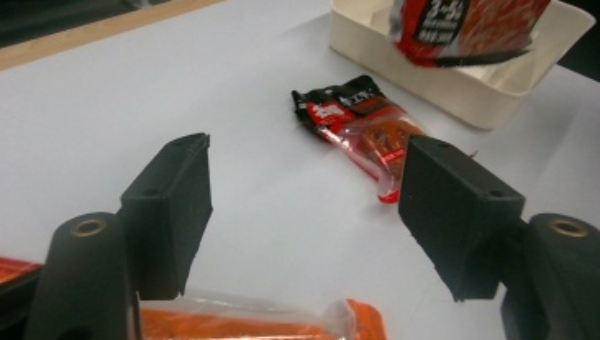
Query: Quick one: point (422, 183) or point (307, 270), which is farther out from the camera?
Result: point (307, 270)
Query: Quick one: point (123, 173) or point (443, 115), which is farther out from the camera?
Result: point (443, 115)
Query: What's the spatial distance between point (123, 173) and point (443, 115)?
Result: 310 mm
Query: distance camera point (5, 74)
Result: 321 mm
